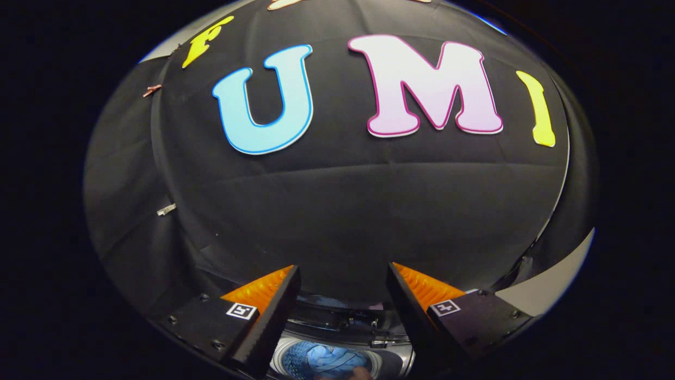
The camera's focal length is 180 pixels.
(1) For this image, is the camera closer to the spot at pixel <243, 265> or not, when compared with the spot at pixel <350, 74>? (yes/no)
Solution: No.
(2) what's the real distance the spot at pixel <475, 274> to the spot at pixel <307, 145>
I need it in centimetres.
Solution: 77.6 centimeters.
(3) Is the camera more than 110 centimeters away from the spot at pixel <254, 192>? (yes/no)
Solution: No.
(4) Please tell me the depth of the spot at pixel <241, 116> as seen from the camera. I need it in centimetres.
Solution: 39.8 centimeters.
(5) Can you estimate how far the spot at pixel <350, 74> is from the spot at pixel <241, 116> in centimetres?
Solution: 30.9 centimeters.
